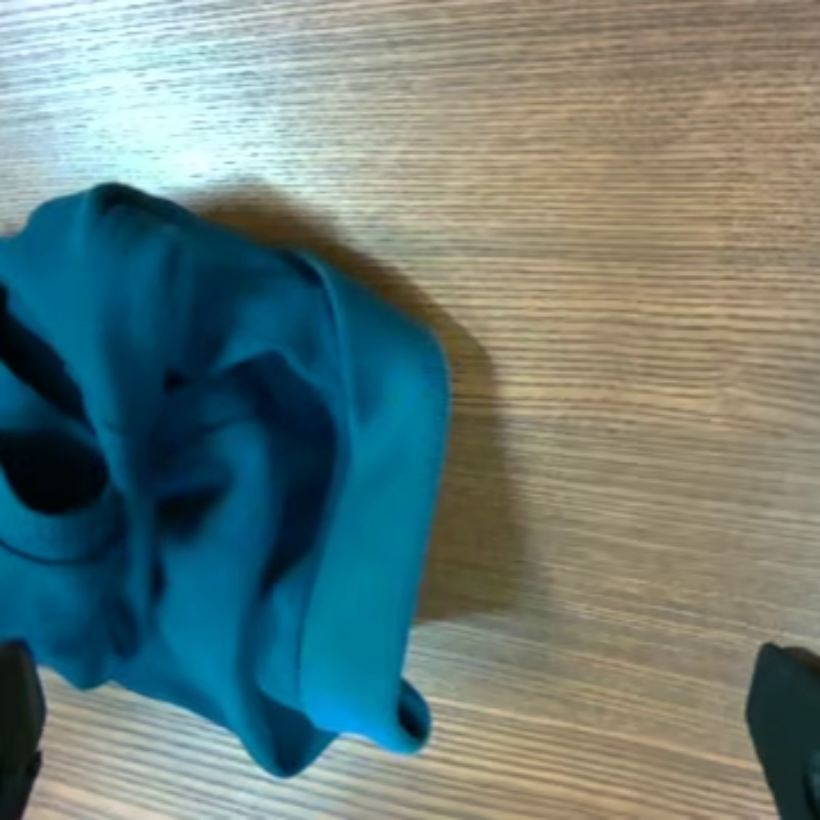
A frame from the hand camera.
| sideways and up-down TCP shift to the cloth near (x=142, y=345) (mm; count right and up as positive) | [-75, 2] |
